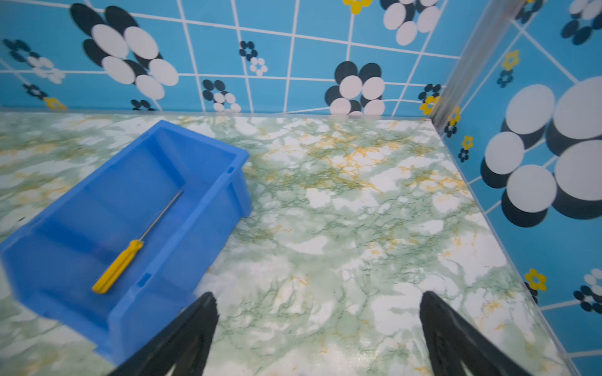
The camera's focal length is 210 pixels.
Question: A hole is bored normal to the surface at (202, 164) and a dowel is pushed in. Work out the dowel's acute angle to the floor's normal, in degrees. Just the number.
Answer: 86

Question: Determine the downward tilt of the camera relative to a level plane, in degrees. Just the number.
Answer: 54

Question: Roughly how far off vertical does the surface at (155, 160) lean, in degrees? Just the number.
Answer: 4

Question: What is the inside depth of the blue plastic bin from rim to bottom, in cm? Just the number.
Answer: 10.9

